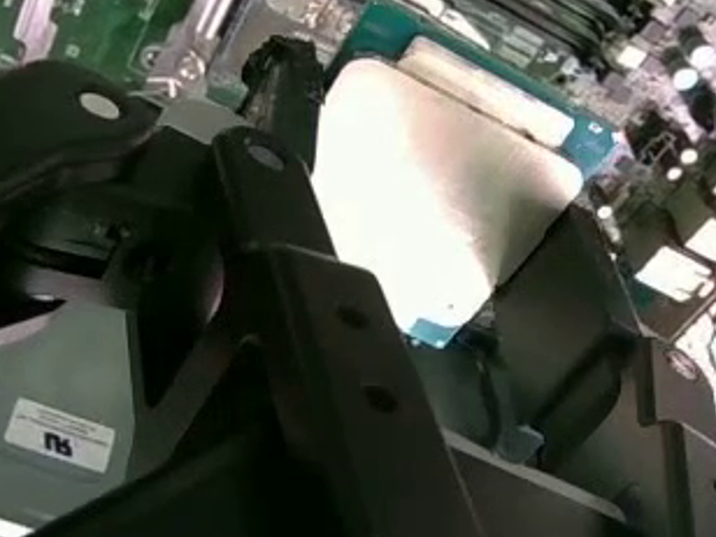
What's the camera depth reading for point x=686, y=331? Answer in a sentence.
From the viewpoint of this photo, point x=686, y=331 is 34.1 centimeters away.
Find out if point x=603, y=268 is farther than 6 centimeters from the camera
yes
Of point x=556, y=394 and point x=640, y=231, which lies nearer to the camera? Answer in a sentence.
Of the two, point x=556, y=394 and point x=640, y=231, the one nearest the camera is point x=556, y=394.
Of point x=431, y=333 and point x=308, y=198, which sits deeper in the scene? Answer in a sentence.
Out of point x=431, y=333 and point x=308, y=198, the one further from the camera is point x=431, y=333.
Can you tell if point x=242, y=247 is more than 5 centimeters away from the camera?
yes
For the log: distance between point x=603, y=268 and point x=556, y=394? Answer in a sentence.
From point x=603, y=268 to point x=556, y=394 it is 2.1 centimeters.
